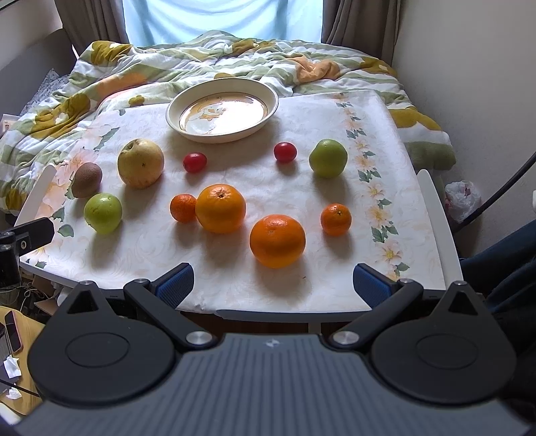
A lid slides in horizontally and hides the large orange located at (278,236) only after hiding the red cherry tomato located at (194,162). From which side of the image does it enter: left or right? left
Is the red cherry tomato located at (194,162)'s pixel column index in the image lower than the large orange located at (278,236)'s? yes
